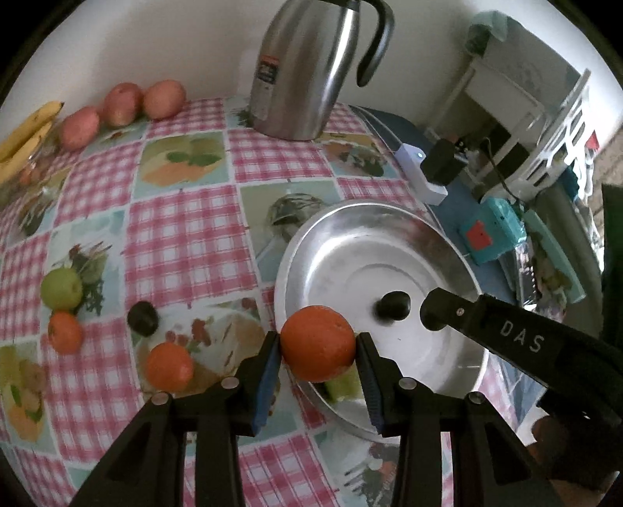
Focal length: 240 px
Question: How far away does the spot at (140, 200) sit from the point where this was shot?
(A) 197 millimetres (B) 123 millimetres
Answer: A

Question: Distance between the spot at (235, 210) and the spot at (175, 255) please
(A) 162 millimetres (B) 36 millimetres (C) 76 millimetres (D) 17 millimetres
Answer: C

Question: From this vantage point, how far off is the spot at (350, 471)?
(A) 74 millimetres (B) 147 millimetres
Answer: B

